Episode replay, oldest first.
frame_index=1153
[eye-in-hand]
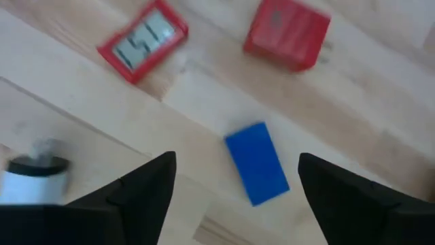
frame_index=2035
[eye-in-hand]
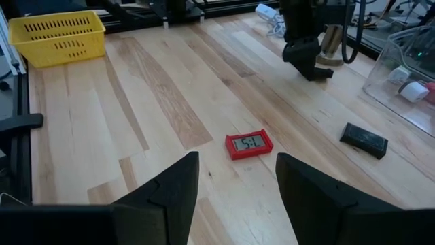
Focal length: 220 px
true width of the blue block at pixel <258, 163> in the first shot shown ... 33 mm
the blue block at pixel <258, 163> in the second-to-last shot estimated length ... 60 mm
